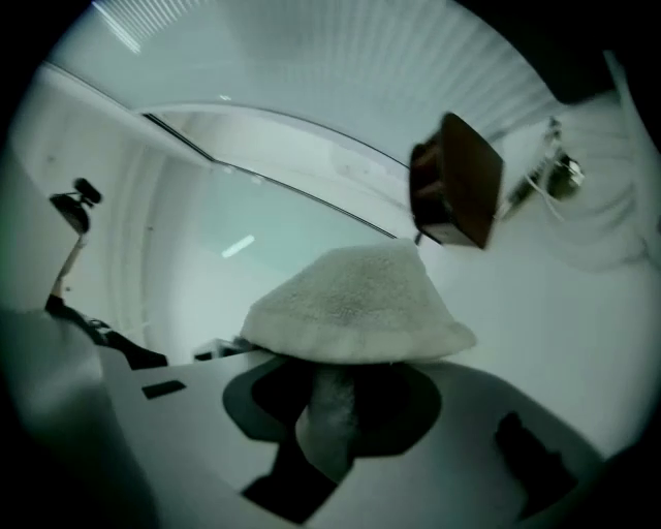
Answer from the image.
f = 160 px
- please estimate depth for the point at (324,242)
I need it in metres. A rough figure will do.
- About 1.29 metres.
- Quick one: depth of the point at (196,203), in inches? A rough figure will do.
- About 48 inches.
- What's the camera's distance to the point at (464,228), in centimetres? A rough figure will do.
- About 15 centimetres.
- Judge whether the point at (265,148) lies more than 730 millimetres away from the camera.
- Yes.
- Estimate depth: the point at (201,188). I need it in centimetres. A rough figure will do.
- About 119 centimetres.
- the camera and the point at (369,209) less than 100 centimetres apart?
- No.
